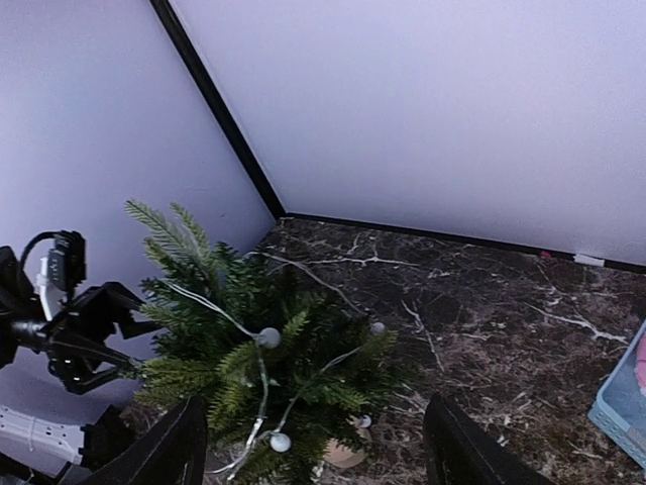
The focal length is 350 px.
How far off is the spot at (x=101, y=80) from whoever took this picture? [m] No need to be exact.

0.59 m.

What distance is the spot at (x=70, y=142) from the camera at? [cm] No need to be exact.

57 cm.

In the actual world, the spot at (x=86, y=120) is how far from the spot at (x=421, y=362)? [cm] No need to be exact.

80 cm.

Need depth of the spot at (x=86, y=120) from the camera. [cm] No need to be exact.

59 cm.

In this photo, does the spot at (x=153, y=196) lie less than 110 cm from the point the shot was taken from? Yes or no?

Yes.

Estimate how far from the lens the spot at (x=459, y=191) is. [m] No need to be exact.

0.63 m.

